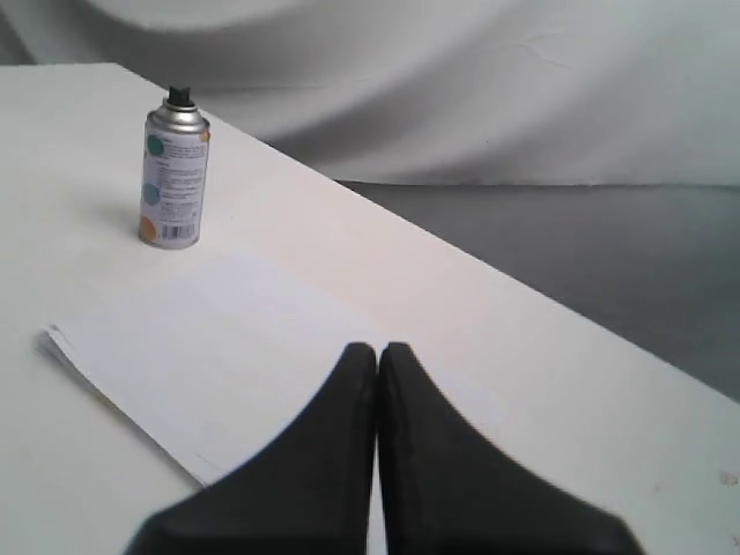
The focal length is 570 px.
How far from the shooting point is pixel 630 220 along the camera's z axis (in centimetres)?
91.4

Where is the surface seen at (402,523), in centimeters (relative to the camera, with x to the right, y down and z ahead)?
(0.4, 2.9, 6.3)

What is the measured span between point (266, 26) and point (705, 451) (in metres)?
1.04

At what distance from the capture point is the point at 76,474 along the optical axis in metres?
0.35

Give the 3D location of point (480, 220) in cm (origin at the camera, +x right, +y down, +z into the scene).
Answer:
(20.9, -6.4, 107.0)

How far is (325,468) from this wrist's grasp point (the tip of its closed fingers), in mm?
52

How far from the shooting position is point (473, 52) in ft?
3.14

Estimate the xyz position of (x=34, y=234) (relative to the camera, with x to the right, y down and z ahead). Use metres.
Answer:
(-0.328, -0.020, 0.564)

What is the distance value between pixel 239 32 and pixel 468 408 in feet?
3.25

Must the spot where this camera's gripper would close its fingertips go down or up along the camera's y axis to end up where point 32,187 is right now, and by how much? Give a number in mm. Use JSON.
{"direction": "up", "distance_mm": 108}

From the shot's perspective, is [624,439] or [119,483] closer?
[119,483]

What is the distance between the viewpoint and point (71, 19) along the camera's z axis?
5.036ft

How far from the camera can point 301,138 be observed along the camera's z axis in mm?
1214

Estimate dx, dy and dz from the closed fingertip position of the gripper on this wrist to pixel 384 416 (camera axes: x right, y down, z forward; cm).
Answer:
(0.1, -0.6, -2.2)

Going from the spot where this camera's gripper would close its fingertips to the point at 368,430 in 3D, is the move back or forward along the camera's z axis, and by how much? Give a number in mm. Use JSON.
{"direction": "back", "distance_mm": 34}

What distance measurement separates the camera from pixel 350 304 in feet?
1.92

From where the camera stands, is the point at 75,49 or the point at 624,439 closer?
the point at 624,439

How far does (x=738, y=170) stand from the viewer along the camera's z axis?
0.81 metres

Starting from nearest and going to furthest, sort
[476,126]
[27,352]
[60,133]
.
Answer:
[27,352]
[60,133]
[476,126]

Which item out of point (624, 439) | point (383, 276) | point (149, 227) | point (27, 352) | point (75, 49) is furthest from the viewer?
point (75, 49)

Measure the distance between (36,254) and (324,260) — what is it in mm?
282

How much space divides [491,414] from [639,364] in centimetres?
22.8

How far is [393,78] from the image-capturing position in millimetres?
1044

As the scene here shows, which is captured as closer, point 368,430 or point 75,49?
point 368,430

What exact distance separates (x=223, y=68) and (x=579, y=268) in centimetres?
86.4

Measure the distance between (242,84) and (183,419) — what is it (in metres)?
1.01

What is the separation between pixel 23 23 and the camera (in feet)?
5.57
